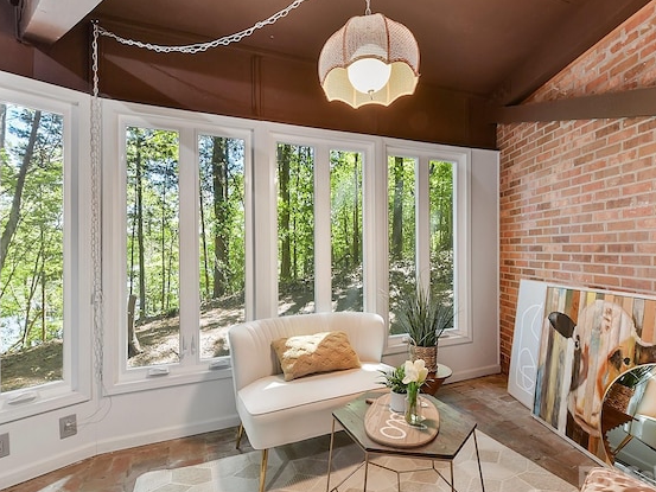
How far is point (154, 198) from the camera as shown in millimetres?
2733

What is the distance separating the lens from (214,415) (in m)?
2.80

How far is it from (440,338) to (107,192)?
3137 mm

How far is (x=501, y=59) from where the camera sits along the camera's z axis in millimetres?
3429

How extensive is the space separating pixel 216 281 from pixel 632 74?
3324mm

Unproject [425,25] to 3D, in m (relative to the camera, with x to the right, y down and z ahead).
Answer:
(0.76, -1.73, 2.98)

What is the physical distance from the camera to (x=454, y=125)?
12.5 feet

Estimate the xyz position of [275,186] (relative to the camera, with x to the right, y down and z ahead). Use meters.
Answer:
(-0.43, -0.49, 3.08)

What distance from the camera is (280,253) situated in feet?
10.3

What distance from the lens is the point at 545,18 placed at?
3.01 m

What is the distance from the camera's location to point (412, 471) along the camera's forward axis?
2153 millimetres

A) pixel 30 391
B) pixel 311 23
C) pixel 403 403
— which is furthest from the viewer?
pixel 311 23

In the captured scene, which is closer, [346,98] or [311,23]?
[346,98]

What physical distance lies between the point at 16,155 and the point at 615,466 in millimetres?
4035

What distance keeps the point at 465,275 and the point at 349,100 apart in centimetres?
246

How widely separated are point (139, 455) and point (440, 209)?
10.8 ft

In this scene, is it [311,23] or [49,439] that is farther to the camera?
[311,23]

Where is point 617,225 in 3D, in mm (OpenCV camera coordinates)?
(2057, -143, 2702)

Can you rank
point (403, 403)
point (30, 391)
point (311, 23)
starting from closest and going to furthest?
point (403, 403), point (30, 391), point (311, 23)

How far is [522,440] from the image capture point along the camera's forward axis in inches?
103

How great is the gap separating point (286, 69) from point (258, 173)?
915 mm

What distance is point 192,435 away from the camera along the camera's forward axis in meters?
2.71
